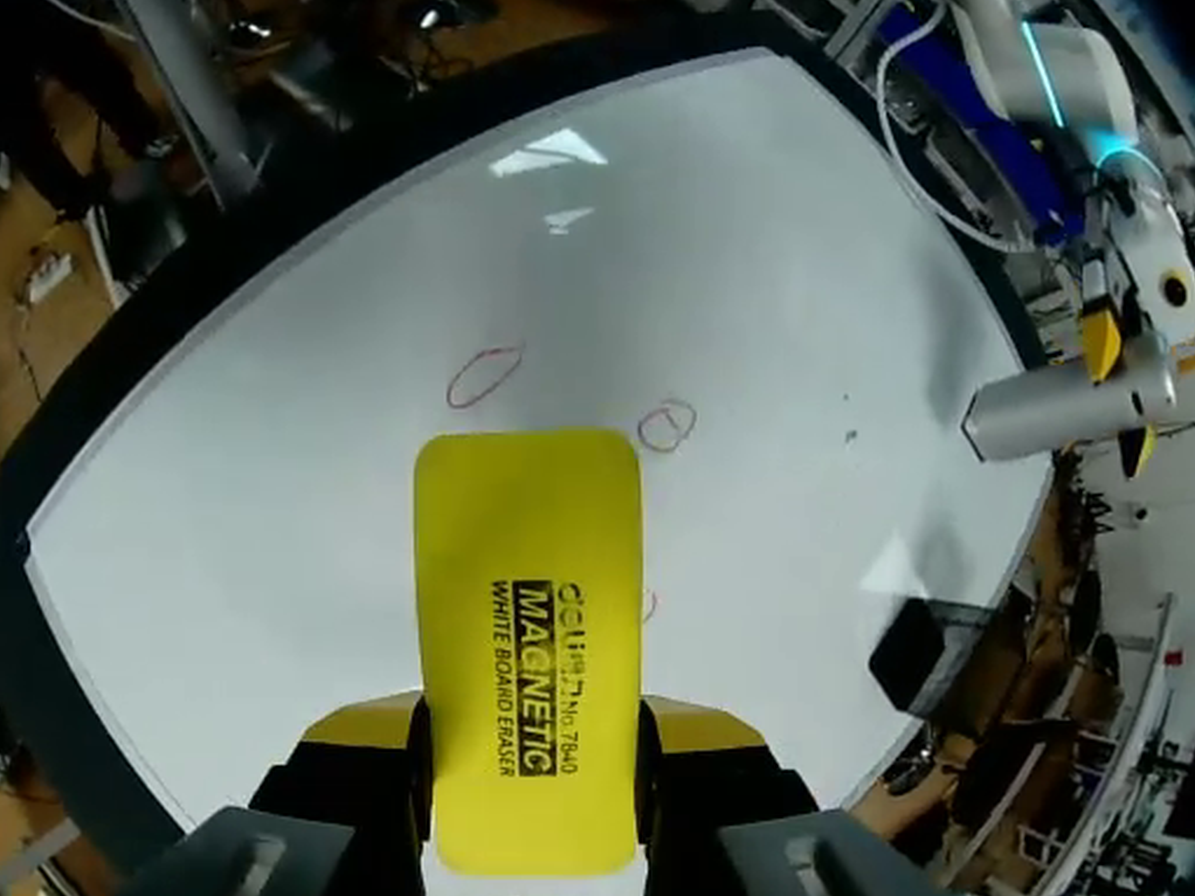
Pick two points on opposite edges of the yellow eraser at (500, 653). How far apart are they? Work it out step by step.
Real size ≈ 4.3 cm
Endpoints: (421, 656), (639, 649)
Size in pixels = √((639 − 421)² + (656 − 649)²) = 218 px
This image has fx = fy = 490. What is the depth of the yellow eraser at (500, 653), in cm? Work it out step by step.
Depth = focal length × real size / size in pixels = 490 × 4.3 / 218 = 9.7 cm
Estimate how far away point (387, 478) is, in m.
0.268
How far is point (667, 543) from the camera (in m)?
0.280
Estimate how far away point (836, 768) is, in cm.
28.1
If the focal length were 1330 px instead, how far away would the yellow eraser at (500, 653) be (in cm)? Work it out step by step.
Depth = focal length × real size / size in pixels = 1330 × 4.3 / 218 = 26.2 cm
